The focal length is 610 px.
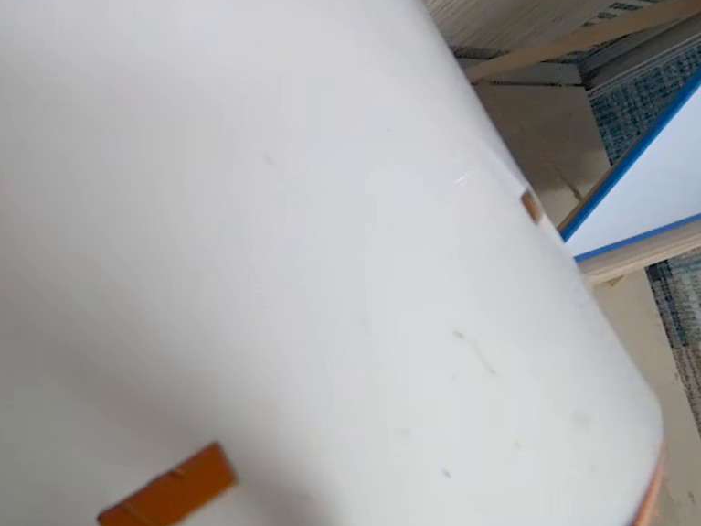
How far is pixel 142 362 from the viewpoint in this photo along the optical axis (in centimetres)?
9.2

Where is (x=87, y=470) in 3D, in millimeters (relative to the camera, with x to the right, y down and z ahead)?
(-40, 30, 87)

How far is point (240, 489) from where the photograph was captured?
0.09 meters

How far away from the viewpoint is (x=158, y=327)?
3.68 inches

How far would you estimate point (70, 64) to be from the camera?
95 mm

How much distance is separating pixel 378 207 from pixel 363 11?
0.143ft

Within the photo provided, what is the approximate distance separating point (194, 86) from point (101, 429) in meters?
0.06

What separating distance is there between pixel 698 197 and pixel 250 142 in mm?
497

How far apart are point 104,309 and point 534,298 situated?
0.303ft

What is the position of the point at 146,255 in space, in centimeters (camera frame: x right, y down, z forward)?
(-3.3, -0.1, 9.5)

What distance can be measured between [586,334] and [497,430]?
4.2 centimetres

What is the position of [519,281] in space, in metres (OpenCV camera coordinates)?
(0.033, 0.003, 0.143)

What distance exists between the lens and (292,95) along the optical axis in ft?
0.38

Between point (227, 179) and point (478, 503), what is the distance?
0.07 m

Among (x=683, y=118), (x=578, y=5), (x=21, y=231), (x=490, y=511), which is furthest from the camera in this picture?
(x=578, y=5)

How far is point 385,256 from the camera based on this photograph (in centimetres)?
11.9

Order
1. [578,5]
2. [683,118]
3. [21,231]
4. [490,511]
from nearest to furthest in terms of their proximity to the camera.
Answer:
[21,231] → [490,511] → [683,118] → [578,5]

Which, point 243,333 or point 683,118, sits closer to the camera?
point 243,333

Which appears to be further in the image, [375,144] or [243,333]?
[375,144]

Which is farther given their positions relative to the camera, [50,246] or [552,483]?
[552,483]

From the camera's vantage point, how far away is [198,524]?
3.58 inches

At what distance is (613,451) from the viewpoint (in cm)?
14.5

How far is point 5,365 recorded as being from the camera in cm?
8.6
